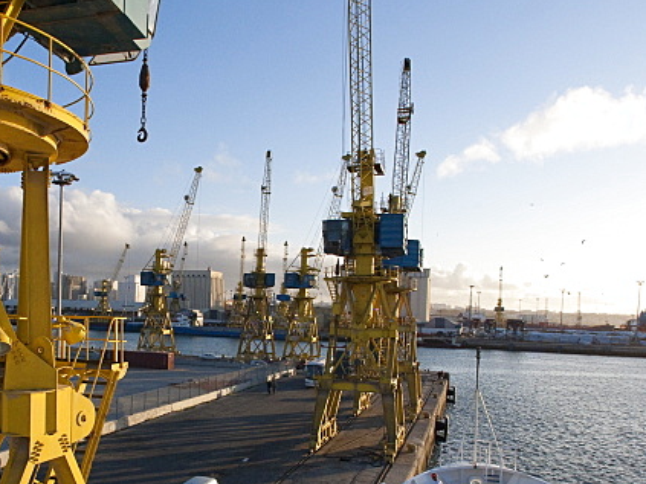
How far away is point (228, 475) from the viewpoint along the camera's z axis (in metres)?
29.5

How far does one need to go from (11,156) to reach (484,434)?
57.8 metres

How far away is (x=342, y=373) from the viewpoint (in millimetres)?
39466

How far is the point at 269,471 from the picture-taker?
3084 cm

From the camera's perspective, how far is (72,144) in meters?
8.56

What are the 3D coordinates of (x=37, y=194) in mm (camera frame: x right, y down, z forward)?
(-4016, -653, 8105)

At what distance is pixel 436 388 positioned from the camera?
75.8 m

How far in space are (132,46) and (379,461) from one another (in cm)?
2888

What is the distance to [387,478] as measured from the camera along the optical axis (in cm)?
3079

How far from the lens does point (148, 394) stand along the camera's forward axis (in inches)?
1998

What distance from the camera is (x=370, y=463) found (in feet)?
112

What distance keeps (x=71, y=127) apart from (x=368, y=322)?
34.6 metres

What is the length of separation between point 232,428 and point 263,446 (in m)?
6.53

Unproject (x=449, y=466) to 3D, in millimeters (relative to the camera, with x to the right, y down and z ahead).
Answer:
(5506, 10339, 28027)

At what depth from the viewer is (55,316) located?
7849mm

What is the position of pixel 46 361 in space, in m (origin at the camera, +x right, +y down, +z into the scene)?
(-3.25, 1.39, 6.57)

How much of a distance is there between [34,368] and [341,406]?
5118 centimetres

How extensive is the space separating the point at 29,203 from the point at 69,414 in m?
3.06
